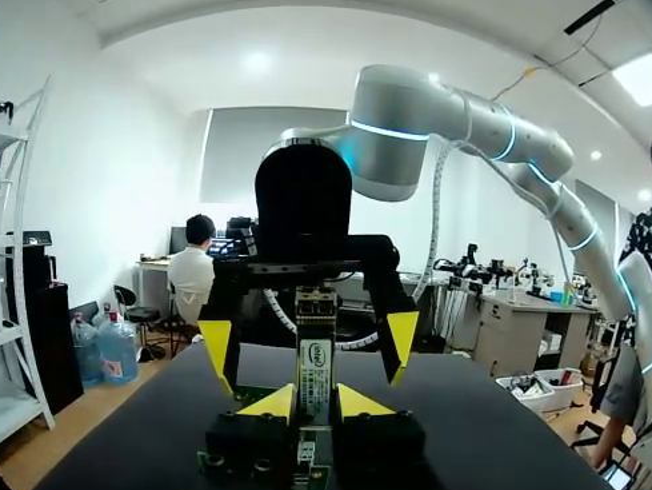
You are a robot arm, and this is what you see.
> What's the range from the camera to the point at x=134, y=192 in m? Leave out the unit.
2.24
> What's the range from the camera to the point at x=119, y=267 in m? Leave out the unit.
2.08
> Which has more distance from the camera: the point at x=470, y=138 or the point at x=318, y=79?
point at x=318, y=79
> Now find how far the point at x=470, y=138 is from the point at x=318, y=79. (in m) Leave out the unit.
2.56
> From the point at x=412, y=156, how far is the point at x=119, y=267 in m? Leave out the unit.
2.68
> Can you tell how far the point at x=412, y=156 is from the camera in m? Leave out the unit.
0.32
